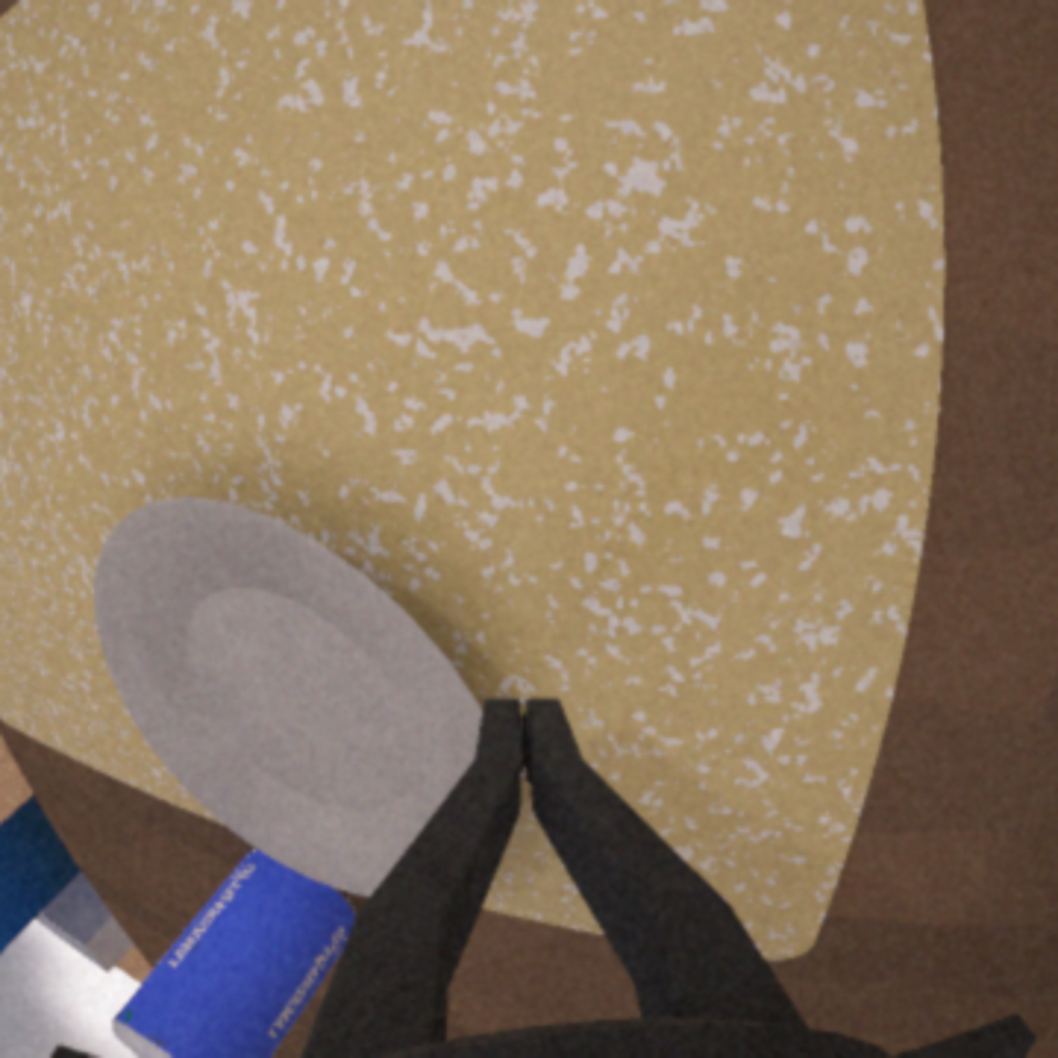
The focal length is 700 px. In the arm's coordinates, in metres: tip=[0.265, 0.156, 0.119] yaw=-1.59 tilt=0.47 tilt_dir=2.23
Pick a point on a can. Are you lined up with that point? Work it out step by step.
Can: at (239, 968)
Where the gripper would land: (556, 658)
Offset right in the picture ~ -0.103 m
Offset up in the picture ~ -0.158 m
Picture right, in the arm's axes = (cos(yaw), sin(yaw)) = (cos(-1.59), sin(-1.59)) = (-0.019, -1.000)
Picture up, in the arm's axes = (-sin(yaw), cos(yaw)) = (1.000, -0.019)
Move = offset right * picture right + offset up * picture up = -0.103 * (-0.019, -1.000) + (-0.158) * (1.000, -0.019) = (-0.156, 0.106) m
New position = tip + move = (0.265, 0.156) + (-0.156, 0.106) = (0.109, 0.262) m
Length of the move = sqrt((-0.156)**2 + 0.106**2) = 0.189 m
Lined up (within 0.02 m)? 0.189 >= 0.02, so no
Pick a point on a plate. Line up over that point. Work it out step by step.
Plate: at (280, 686)
Where the gripper would land: (556, 658)
Offset right in the picture ~ -0.096 m
Offset up in the picture ~ -0.041 m
Picture right, in the arm's axes = (cos(yaw), sin(yaw)) = (cos(-1.59), sin(-1.59)) = (-0.019, -1.000)
Picture up, in the arm's axes = (-sin(yaw), cos(yaw)) = (1.000, -0.019)
Move = offset right * picture right + offset up * picture up = -0.096 * (-0.019, -1.000) + (-0.041) * (1.000, -0.019) = (-0.039, 0.097) m
New position = tip + move = (0.265, 0.156) + (-0.039, 0.097) = (0.226, 0.253) m
Length of the move = sqrt((-0.039)**2 + 0.097**2) = 0.105 m
Lined up before the move (within 0.02 m)? 0.105 >= 0.02, so no
